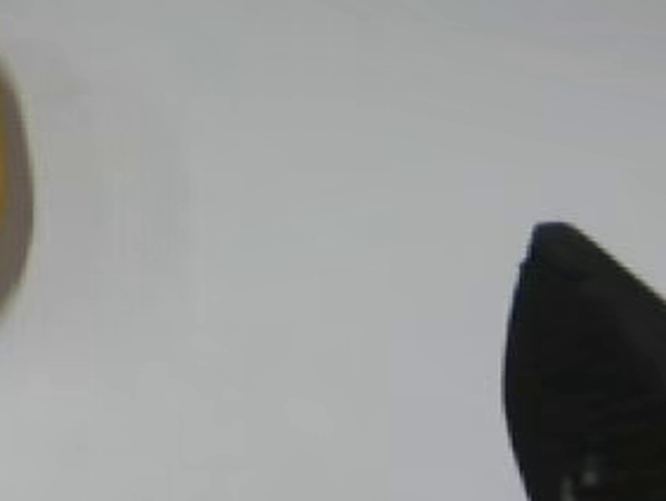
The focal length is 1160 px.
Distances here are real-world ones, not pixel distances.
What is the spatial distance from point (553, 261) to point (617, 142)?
0.999 ft

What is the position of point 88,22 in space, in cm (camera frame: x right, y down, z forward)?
(-8.9, -8.2, 41.0)

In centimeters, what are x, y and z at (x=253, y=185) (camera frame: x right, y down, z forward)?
(-2.6, -2.1, 38.5)

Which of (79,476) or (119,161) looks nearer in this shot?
(79,476)

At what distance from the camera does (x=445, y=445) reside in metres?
0.352

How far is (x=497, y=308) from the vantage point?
1.222 feet

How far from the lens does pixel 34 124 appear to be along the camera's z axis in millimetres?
388

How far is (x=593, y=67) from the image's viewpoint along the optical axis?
16.46 inches

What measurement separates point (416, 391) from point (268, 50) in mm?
132

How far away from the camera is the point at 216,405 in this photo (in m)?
0.350

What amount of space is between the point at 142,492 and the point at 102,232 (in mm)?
83

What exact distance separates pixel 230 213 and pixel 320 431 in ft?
0.249

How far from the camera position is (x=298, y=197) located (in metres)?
0.384

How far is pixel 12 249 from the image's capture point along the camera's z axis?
1.203 ft

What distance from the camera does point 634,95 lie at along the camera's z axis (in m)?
0.414

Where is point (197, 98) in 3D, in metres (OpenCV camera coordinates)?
(-0.047, -0.053, 0.398)

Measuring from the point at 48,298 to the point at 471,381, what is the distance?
13.1cm

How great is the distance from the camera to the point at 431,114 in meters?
0.403

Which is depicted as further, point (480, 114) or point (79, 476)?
point (480, 114)

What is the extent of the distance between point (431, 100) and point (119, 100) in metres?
0.109

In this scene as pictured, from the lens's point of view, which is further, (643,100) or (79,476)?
(643,100)
